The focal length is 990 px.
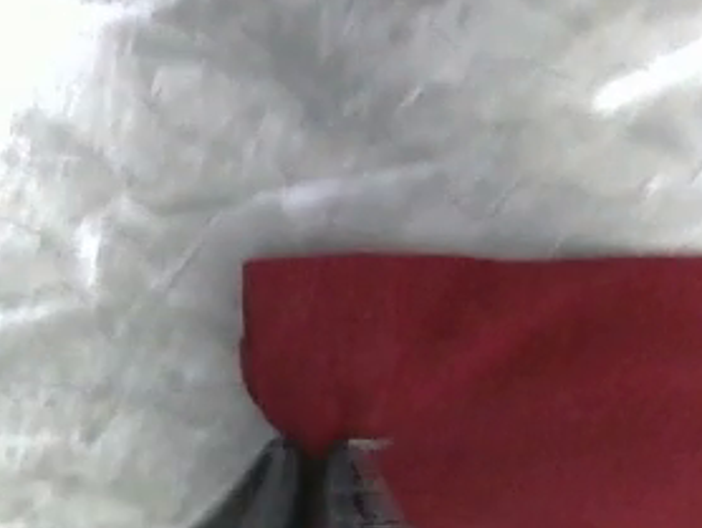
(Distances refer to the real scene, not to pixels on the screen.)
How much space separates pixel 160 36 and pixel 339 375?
54 millimetres

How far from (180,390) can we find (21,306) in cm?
2.5

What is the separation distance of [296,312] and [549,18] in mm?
51

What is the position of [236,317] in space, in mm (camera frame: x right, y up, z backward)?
(-16, -7, -137)

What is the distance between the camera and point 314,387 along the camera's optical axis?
144 millimetres

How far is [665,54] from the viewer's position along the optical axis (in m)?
0.130

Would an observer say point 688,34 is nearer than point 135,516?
Yes

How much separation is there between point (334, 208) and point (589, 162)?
0.035 m

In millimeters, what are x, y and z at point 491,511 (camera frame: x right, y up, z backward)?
(23, -41, -160)

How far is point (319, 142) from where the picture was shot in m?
0.128

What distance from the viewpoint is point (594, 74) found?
0.129m

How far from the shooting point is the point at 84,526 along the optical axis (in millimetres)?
149

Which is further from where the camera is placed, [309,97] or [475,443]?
[475,443]

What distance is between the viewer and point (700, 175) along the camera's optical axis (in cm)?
13.8

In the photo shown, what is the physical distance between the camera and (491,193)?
0.134 m

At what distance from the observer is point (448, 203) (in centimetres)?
13.4

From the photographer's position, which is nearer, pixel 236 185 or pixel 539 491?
pixel 236 185

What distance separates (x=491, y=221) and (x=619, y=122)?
21 mm

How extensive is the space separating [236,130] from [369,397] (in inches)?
1.79

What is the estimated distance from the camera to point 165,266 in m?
0.132

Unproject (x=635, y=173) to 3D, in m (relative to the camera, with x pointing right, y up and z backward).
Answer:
(0.039, 0.012, -0.137)
